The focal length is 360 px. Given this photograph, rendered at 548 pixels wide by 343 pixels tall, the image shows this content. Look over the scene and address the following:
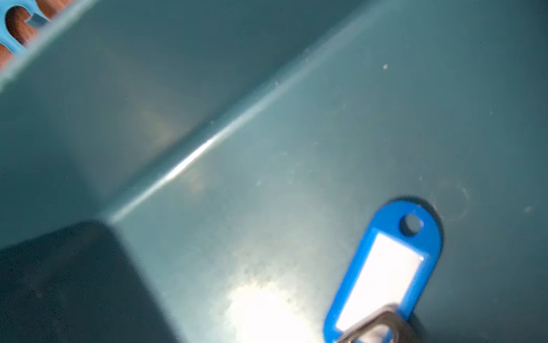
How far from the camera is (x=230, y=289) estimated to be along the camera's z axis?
4.80 inches

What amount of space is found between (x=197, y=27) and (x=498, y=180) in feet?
0.280

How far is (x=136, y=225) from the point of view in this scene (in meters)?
0.132

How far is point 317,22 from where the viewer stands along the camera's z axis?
9.6cm

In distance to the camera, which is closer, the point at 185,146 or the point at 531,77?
the point at 531,77

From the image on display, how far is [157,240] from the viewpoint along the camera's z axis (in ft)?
0.425

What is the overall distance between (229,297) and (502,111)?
101mm

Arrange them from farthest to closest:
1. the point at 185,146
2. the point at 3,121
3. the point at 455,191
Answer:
the point at 185,146, the point at 455,191, the point at 3,121

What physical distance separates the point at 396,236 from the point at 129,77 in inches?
2.97

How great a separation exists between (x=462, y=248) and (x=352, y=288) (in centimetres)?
3.5

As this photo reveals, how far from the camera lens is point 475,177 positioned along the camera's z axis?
94 mm

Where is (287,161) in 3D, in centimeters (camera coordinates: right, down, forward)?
(0.5, -0.3, 11.3)

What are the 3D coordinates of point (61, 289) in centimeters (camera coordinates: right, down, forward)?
(-6.9, 3.7, 13.5)

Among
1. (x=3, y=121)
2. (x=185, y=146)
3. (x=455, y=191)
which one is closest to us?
(x=3, y=121)

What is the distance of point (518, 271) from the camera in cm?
9.1

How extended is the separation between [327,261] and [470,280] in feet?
0.144

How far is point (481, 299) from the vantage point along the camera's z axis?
0.095m

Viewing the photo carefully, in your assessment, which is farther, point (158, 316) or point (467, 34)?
point (158, 316)

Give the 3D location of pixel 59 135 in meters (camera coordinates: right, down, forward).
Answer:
(-0.044, -0.007, 0.087)

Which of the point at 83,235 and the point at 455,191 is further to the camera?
the point at 83,235

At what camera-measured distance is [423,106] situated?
0.098 m

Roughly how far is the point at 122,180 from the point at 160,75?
4.5cm

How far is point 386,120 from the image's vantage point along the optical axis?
10.2 cm
